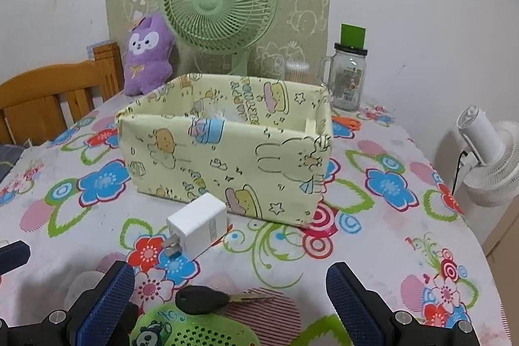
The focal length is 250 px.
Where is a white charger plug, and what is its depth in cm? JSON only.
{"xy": [197, 230], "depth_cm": 19.5}
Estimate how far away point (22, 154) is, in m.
0.574
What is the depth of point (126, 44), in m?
0.579
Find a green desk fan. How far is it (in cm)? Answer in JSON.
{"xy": [220, 6], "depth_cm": 32.4}
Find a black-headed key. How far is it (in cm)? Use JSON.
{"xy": [205, 300], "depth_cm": 17.0}
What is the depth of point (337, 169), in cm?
30.9
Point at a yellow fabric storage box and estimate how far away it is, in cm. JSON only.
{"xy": [232, 165], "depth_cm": 20.5}
